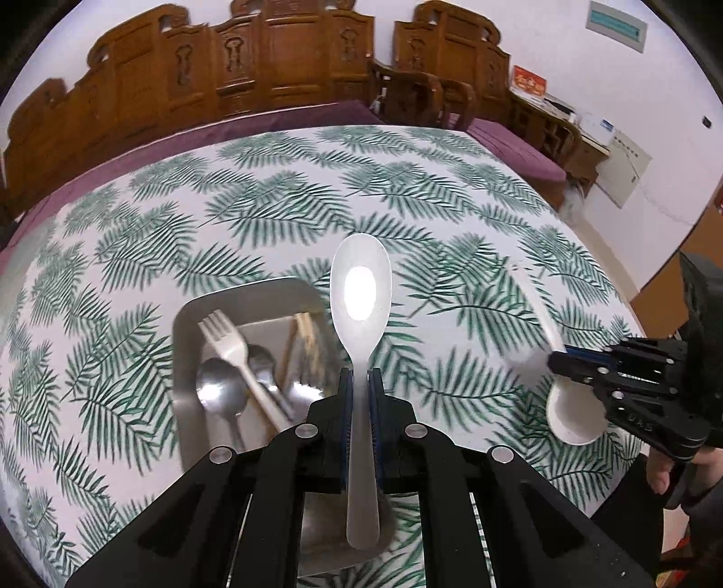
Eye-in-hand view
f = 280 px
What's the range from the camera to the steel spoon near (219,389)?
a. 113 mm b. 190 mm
b.
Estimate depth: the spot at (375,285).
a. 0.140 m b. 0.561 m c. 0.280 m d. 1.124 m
a.
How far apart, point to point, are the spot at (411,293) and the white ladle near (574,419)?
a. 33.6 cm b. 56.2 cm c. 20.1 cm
c.
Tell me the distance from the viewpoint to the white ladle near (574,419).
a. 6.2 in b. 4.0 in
a.
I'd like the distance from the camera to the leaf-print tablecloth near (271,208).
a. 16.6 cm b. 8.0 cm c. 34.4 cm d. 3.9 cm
c.
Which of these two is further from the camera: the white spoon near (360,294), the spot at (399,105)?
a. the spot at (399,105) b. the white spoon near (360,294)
a.
